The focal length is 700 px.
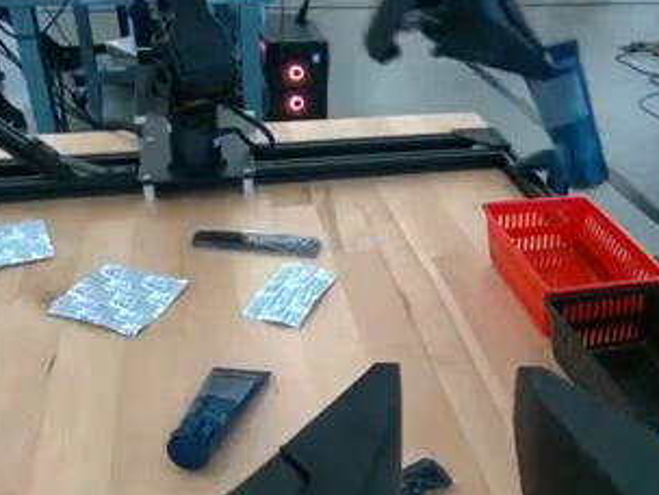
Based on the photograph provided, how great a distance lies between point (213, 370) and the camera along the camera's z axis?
1.789 ft

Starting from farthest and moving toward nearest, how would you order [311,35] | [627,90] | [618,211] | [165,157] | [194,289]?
[627,90], [311,35], [618,211], [165,157], [194,289]

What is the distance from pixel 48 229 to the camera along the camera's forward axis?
73.6cm

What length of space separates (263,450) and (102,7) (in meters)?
1.64

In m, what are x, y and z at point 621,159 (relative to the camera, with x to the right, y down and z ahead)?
(1.244, -0.375, 2.906)

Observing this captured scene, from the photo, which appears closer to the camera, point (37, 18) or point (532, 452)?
point (532, 452)

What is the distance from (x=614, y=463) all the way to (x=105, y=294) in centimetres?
60.7

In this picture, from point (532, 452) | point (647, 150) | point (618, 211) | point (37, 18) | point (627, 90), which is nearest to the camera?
point (532, 452)

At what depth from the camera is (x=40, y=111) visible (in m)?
2.01

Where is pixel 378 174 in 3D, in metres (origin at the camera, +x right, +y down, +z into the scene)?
(0.060, -0.086, 0.844)

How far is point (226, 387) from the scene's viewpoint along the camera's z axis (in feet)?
1.68

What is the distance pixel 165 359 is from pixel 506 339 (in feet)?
0.90

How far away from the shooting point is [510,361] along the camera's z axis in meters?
0.55

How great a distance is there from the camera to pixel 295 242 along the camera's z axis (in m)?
0.71

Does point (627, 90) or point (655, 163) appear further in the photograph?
point (627, 90)

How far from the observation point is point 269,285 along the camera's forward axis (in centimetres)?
64.0

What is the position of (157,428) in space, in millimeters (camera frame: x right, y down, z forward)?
(-117, 125, 494)

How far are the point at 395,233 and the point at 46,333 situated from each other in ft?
1.10

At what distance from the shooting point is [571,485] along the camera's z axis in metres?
0.08

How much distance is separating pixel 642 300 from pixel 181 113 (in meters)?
0.51

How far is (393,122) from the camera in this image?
0.97m

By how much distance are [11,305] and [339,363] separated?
0.29m
